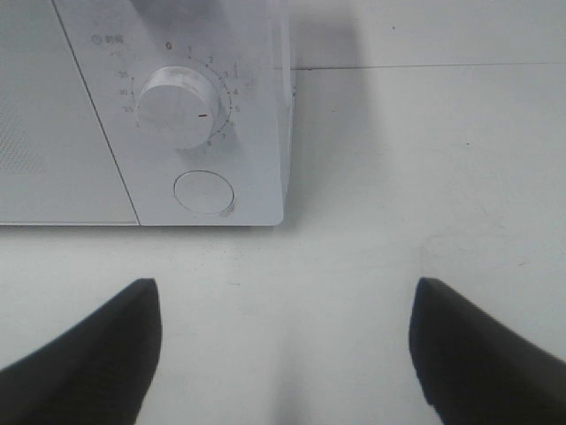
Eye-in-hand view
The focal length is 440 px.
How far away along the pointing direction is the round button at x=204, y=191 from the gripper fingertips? 145 mm
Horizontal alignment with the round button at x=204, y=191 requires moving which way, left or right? Left
